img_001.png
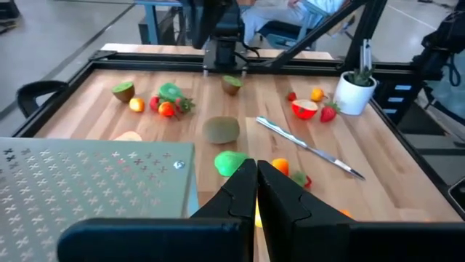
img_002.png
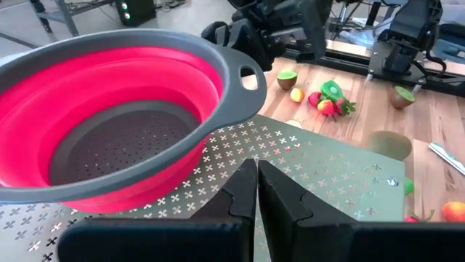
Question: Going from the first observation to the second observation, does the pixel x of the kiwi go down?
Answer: no

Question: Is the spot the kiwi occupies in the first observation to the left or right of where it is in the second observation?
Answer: left

